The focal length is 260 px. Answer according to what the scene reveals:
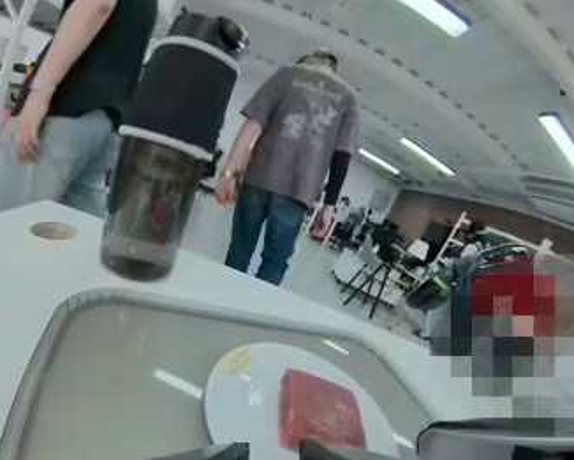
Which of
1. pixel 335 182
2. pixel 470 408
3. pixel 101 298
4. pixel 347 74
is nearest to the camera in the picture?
pixel 101 298

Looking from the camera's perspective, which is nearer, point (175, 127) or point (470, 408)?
point (175, 127)

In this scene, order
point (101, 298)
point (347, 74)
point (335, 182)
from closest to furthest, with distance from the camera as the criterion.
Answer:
point (101, 298) → point (335, 182) → point (347, 74)

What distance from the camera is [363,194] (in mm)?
5655

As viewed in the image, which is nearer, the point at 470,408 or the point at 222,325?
the point at 222,325

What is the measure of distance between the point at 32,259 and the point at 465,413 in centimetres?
56.3

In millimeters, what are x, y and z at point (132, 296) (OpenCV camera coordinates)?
(-139, 54, 213)

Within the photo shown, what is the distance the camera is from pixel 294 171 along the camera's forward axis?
1288 millimetres

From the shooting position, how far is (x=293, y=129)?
126.0cm

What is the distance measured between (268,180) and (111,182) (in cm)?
109.1

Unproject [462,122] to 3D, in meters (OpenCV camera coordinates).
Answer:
(2.413, -1.626, 3.489)

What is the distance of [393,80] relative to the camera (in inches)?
133.69

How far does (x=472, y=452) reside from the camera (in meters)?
0.096

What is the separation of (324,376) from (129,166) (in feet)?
0.854

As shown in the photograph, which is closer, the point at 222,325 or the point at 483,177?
the point at 222,325

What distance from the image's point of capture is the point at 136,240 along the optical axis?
0.785 feet

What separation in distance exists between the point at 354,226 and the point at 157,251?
5.363 m

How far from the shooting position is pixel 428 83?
130.73 inches

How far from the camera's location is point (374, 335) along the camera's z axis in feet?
1.255

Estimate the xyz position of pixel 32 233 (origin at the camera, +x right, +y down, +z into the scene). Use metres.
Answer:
(-0.296, -0.017, 0.246)

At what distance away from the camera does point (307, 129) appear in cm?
125.8

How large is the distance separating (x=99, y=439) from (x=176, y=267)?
240 millimetres

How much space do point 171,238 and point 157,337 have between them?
0.113m
